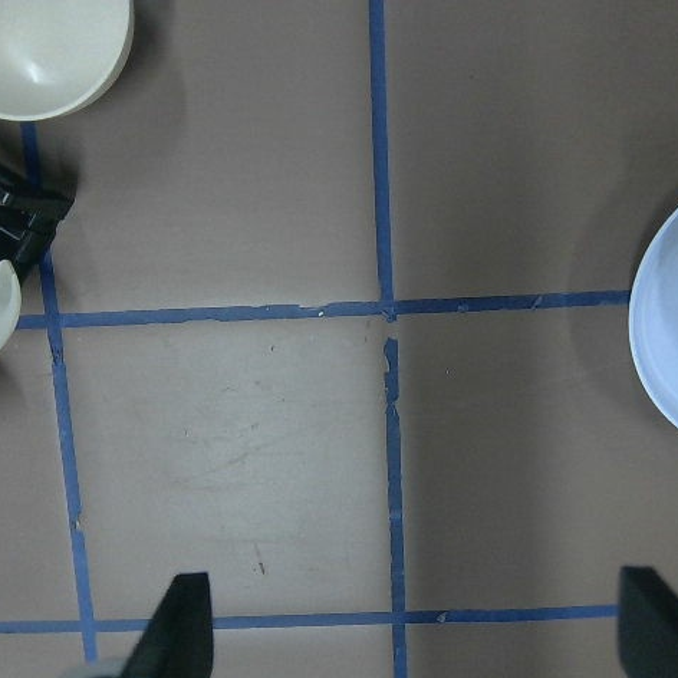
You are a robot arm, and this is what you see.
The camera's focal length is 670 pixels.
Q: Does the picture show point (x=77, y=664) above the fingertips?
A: No.
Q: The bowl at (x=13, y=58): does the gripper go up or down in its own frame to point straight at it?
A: Move the gripper up.
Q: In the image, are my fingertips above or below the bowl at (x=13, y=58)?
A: In the image, the fingertips are below the bowl at (x=13, y=58).
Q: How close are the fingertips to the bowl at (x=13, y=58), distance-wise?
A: About 17.6 inches straight-line.
